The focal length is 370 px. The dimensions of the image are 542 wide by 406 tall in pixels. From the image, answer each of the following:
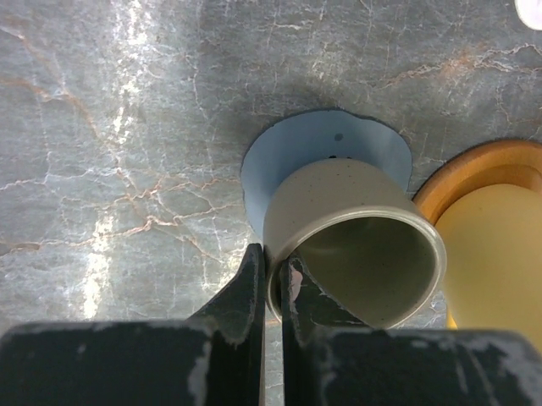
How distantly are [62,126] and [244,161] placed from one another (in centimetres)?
7.2

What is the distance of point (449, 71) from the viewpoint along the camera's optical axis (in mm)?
150

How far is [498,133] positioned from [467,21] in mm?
60

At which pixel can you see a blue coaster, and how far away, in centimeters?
(313, 139), 15.8 centimeters

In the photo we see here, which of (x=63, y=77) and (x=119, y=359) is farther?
(x=63, y=77)

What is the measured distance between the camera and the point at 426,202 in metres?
0.185

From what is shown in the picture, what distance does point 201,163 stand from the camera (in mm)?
161

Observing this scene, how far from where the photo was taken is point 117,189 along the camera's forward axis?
0.162 meters

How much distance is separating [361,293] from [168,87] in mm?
116

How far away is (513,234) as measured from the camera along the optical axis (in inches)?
5.93

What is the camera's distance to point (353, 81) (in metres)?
0.147

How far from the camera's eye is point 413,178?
0.182 m

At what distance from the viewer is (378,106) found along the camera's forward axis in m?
0.155

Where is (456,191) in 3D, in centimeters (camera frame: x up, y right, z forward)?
(0.6, 9.4, 18.2)

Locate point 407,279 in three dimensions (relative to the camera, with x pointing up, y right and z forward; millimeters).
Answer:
(-31, 56, 148)

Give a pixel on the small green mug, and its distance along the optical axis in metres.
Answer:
(356,254), 0.175 metres

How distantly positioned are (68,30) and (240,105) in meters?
0.063

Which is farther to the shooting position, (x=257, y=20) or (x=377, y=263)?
(x=377, y=263)

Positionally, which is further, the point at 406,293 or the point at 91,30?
the point at 406,293
